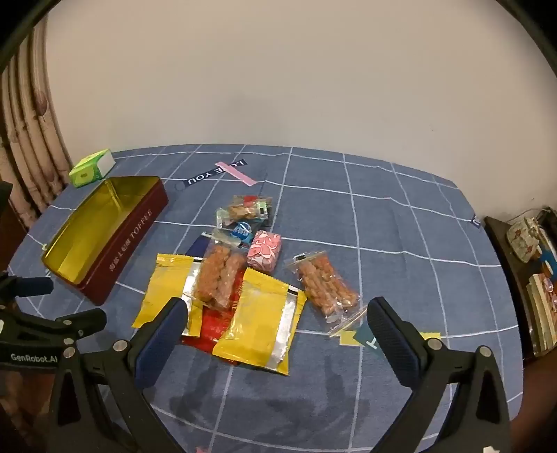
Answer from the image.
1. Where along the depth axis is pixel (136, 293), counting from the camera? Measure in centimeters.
Close to 22.9 centimeters.
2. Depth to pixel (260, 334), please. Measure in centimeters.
The camera is 18.0 centimeters from pixel (260, 334).
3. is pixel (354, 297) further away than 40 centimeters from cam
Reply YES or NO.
NO
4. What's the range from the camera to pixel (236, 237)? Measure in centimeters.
Around 27.2 centimeters.
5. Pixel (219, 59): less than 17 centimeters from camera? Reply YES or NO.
NO
